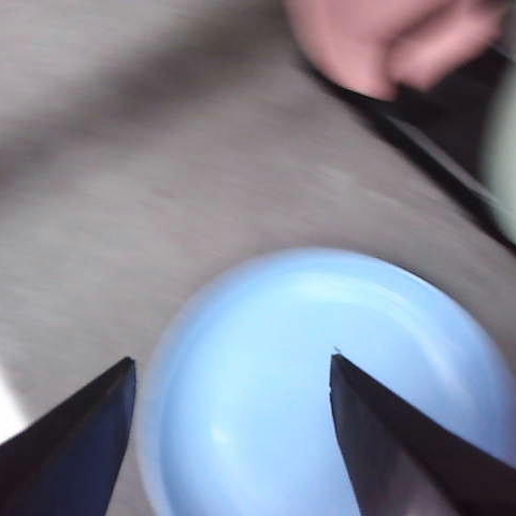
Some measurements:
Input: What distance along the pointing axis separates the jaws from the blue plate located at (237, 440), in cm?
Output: About 12.3cm
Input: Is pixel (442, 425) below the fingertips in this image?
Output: Yes
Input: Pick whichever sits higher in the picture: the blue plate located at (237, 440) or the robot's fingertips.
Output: The robot's fingertips
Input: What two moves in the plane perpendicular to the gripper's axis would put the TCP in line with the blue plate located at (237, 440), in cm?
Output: Right: 0.3cm and down: 13.2cm
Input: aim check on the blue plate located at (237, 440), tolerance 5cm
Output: No
